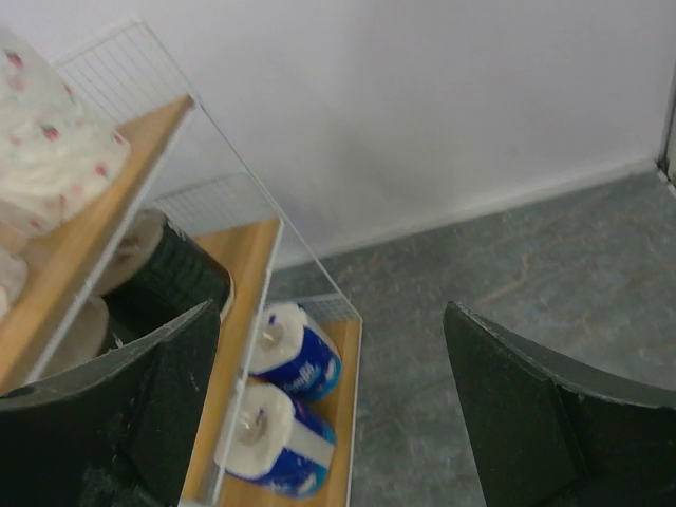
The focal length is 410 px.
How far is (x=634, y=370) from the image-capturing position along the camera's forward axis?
1.493ft

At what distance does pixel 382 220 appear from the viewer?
74.2 centimetres

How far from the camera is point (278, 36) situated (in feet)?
1.68

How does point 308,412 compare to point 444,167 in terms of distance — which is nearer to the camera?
point 308,412

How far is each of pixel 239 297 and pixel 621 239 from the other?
511 mm

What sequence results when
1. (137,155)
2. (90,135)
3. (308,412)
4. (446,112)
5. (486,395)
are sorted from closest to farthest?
(486,395), (90,135), (137,155), (308,412), (446,112)

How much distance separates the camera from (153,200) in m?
0.72

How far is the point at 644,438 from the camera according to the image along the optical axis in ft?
0.18

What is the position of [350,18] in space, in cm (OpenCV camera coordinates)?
(1.7, -28.4, 49.4)

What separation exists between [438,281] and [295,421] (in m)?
0.31

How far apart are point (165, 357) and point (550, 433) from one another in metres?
0.09

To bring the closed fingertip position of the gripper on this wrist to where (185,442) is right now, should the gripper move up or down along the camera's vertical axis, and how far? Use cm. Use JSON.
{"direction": "down", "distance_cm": 3.3}

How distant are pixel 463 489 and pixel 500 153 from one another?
464 mm

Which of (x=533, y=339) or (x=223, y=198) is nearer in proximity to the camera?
(x=533, y=339)

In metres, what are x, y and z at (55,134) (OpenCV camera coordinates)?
(-0.186, -0.079, 0.270)

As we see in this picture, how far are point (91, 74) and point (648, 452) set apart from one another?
68.0 centimetres

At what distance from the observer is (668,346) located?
17.94 inches

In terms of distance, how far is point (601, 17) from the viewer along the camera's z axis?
1.587ft

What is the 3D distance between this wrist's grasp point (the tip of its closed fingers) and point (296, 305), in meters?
0.41

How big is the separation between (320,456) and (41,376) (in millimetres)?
352

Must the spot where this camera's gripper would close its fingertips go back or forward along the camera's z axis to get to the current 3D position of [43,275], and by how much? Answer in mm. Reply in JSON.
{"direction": "forward", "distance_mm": 107}

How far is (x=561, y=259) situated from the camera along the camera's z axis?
0.57 meters

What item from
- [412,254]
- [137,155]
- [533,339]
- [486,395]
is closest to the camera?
[486,395]

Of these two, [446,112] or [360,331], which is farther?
[360,331]

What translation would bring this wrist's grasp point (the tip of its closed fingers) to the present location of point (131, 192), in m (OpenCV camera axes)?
(-0.142, -0.064, 0.140)

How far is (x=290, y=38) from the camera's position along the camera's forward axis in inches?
20.23

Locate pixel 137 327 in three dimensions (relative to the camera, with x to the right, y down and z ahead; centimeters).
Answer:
(-16.9, 6.3, 35.1)
